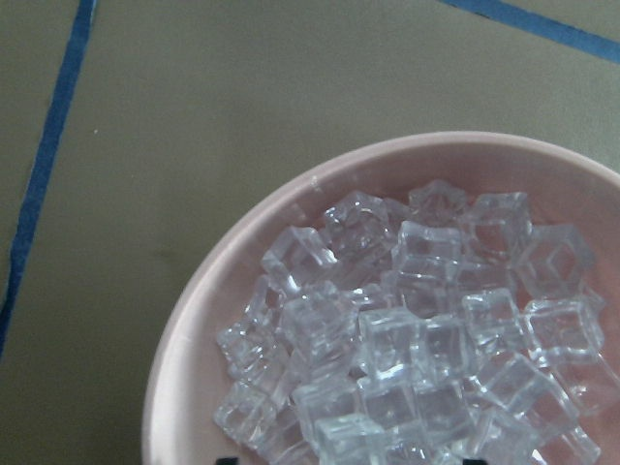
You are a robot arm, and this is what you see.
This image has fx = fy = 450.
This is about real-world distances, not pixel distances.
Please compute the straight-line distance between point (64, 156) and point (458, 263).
Approximately 19.9 cm.
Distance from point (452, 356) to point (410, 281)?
Approximately 3.5 cm.
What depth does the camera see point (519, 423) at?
Approximately 18.4 cm.
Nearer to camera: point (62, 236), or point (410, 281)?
Point (410, 281).
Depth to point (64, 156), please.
Approximately 22.9 cm.
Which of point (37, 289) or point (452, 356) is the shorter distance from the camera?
Point (452, 356).
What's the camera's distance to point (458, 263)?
Approximately 18.4 cm.
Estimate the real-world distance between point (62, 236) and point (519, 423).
Approximately 23.3 cm.
